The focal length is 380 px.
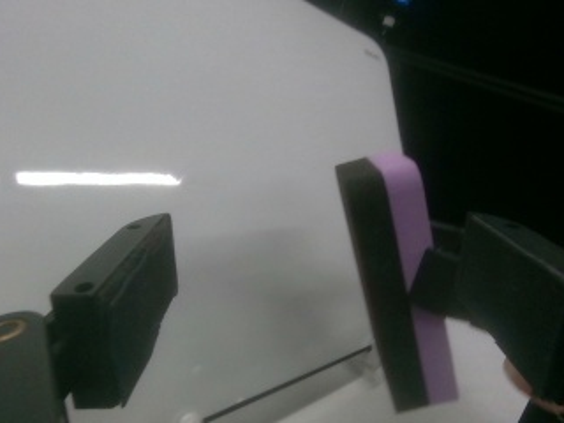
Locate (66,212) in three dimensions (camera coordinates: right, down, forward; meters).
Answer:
(-0.096, 0.000, 0.168)

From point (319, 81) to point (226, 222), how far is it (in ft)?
0.526

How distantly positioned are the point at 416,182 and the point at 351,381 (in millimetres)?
213

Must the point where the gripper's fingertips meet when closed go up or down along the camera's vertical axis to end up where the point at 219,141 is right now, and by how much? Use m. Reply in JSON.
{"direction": "up", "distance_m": 0.050}

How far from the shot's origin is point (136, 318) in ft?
0.269

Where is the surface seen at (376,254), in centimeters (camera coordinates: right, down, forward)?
(3.6, 1.7, 14.7)

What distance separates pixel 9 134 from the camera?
0.159 m

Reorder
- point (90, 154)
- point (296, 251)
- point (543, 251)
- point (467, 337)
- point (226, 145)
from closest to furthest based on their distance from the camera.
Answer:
point (543, 251) < point (90, 154) < point (226, 145) < point (296, 251) < point (467, 337)

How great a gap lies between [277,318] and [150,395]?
0.284 ft

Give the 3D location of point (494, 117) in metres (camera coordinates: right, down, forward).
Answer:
(0.820, -0.364, 1.473)

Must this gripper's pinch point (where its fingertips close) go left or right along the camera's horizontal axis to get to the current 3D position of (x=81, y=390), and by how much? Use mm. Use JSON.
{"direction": "left", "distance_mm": 47}

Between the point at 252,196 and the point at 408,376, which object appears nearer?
the point at 408,376

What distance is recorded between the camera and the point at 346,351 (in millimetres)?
280

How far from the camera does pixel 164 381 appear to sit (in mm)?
185

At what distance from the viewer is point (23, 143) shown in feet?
0.532

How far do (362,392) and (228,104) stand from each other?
0.233 metres

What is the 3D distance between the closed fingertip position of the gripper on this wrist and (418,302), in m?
0.061

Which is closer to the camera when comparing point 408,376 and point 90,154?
point 408,376

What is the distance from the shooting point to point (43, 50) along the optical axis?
0.175 metres

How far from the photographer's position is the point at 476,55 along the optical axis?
1.430 metres

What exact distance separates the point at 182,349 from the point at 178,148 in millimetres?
107

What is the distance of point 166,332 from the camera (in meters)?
0.189

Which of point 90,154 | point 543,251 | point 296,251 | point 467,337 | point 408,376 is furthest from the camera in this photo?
point 467,337

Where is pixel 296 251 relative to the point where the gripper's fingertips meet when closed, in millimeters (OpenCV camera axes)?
(1, 19, 148)

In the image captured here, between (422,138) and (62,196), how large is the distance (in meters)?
1.606

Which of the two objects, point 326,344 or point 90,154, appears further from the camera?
point 326,344

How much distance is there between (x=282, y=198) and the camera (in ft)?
0.855
